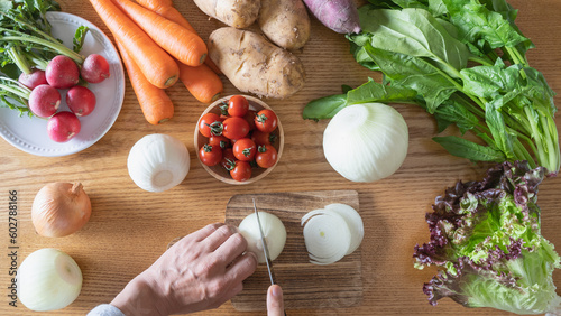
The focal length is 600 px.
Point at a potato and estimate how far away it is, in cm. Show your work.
Pixel: (256, 63)
Edge pixels: (209, 38), (302, 86)
Span in the image = sqrt((302 - 209)^2 + (86 - 38)^2) = 105 px
Real span: about 12.8 cm
Depth = focal length * real span / span in the image = 600 * 12.8 / 105 = 73.1 cm
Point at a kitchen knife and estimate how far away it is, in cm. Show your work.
Pixel: (264, 247)
Edge pixels: (254, 198), (273, 284)
Span in the image = sqrt((273 - 254)^2 + (284 - 198)^2) = 88 px
Real span: about 10.5 cm
Depth = focal length * real span / span in the image = 600 * 10.5 / 88 = 71.6 cm
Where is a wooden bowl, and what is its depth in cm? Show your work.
Pixel: (255, 170)
Edge pixels: (222, 180), (258, 99)
Span in the image = sqrt((258 - 222)^2 + (180 - 99)^2) = 89 px
Real span: about 11.2 cm
Depth = focal length * real span / span in the image = 600 * 11.2 / 89 = 75.5 cm
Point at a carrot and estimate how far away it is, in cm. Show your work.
Pixel: (147, 92)
Edge pixels: (117, 42), (165, 120)
Span in the image = sqrt((165 - 117)^2 + (120 - 42)^2) = 92 px
Real span: about 11.5 cm
Depth = focal length * real span / span in the image = 600 * 11.5 / 92 = 75.0 cm
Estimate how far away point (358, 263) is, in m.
0.75
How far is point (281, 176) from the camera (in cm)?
77.1
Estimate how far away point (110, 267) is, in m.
0.76
